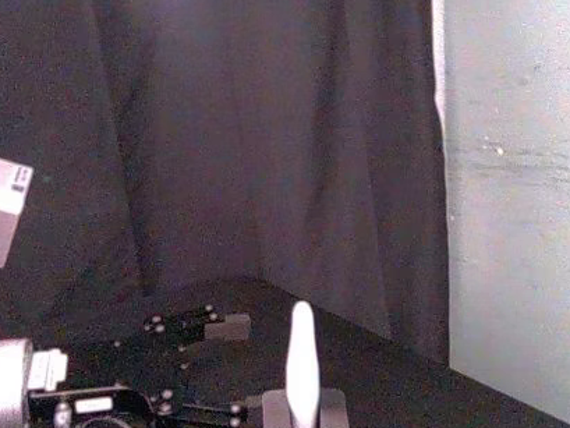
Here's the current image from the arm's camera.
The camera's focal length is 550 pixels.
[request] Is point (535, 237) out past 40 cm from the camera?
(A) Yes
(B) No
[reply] A
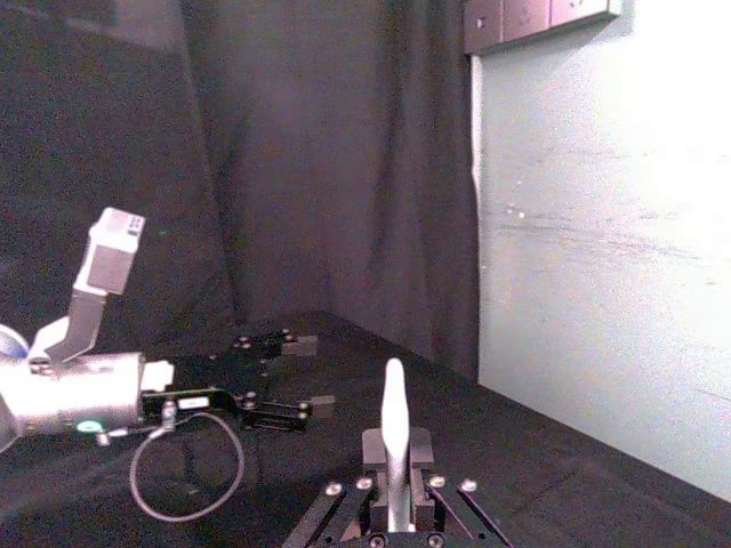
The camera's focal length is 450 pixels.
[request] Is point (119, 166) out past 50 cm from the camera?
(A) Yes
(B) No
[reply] A
